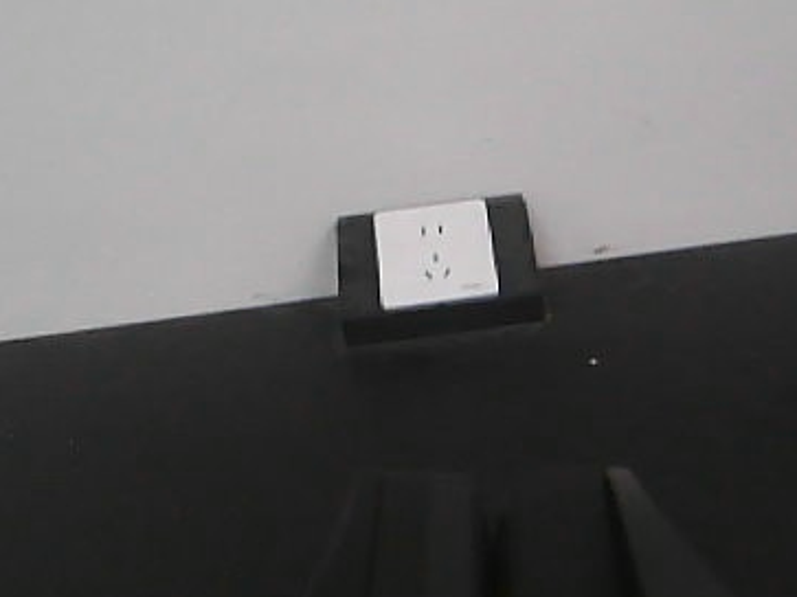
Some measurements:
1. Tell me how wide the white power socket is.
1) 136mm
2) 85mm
2
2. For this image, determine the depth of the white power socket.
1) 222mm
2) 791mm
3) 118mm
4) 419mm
2
